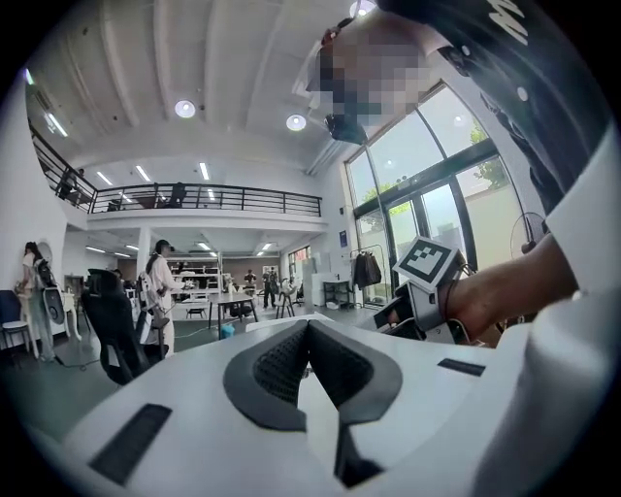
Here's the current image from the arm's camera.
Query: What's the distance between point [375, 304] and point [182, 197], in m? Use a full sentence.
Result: A string stretched from point [375, 304] to point [182, 197] would measure 6.12 m.
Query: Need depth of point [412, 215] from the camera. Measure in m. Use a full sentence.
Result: Point [412, 215] appears at a camera distance of 2.57 m.
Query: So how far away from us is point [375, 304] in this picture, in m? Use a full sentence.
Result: Point [375, 304] is at a depth of 3.49 m.
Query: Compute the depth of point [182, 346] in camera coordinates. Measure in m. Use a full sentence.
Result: Looking through the camera, point [182, 346] is about 1.71 m away.
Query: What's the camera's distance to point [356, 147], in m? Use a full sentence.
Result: From the lens, point [356, 147] is about 3.62 m away.
